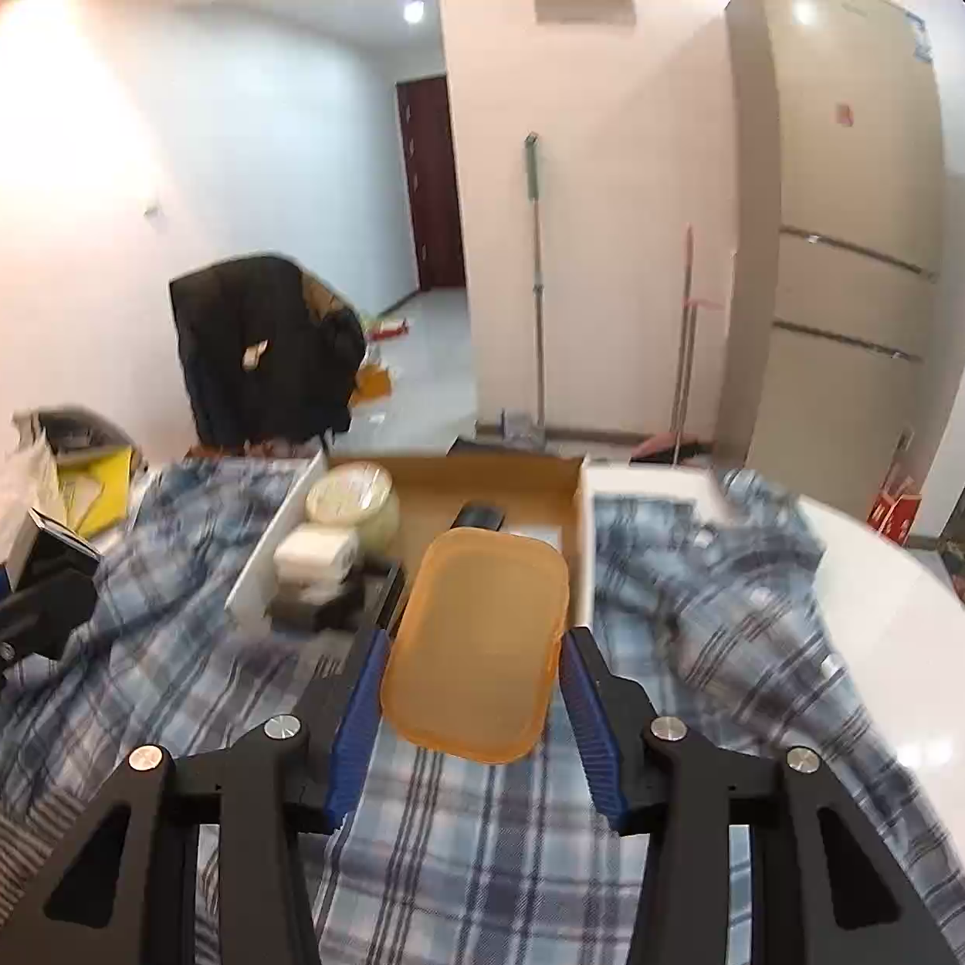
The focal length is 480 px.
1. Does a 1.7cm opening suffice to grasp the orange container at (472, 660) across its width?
No.
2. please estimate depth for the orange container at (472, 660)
Roughly 11.0cm.
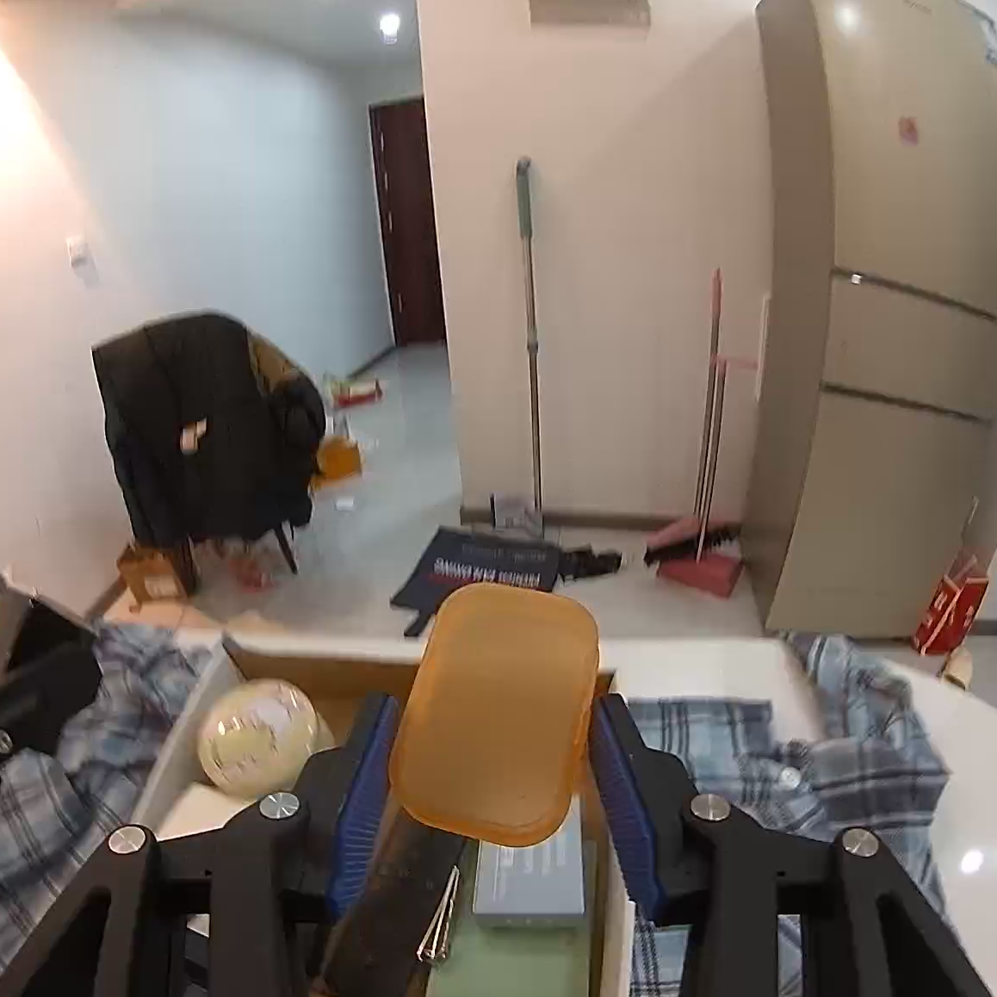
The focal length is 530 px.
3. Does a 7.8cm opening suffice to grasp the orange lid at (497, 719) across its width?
Yes.
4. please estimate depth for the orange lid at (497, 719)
Roughly 11.1cm.
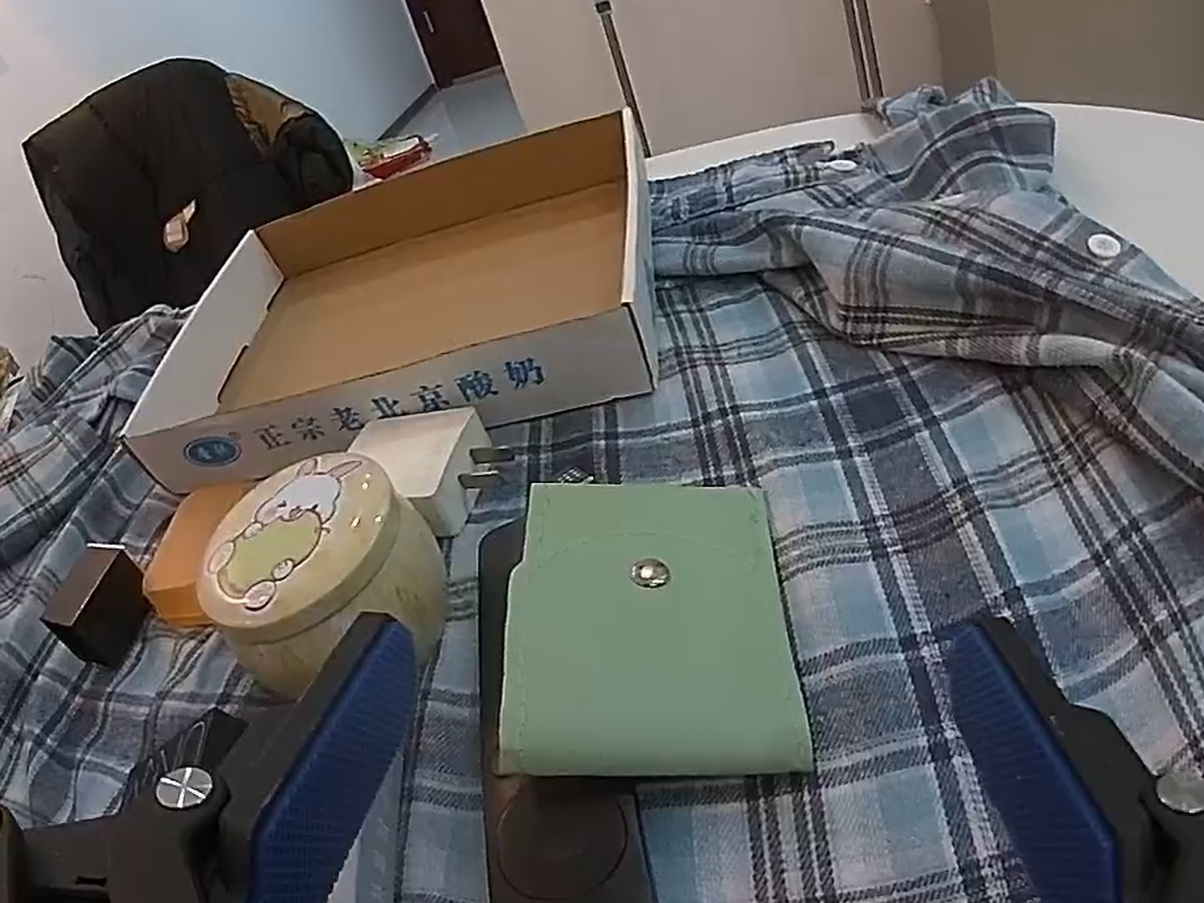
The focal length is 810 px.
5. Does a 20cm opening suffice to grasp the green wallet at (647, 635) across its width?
Yes.
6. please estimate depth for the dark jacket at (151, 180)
Roughly 128.2cm.
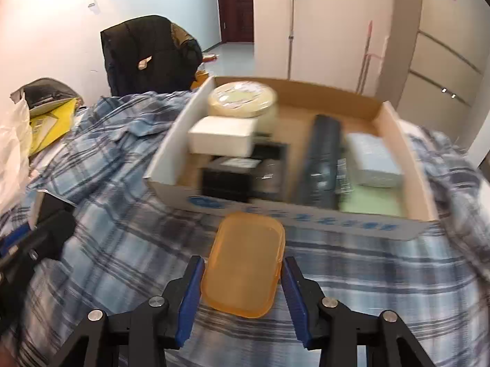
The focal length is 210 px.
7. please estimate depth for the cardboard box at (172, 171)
Roughly 18.8cm.
